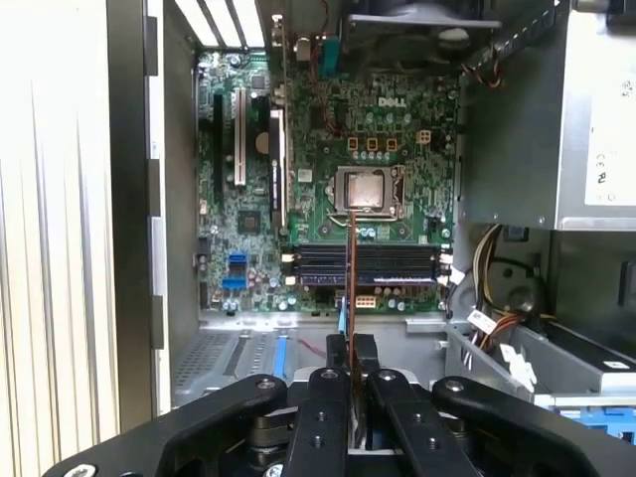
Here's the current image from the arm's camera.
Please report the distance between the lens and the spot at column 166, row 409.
Around 23.2cm.
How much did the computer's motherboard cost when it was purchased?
The photo does not show what the motherboard cost.
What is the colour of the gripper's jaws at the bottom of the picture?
Black
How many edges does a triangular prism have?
Nine edges
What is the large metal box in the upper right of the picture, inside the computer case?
A power supply unit
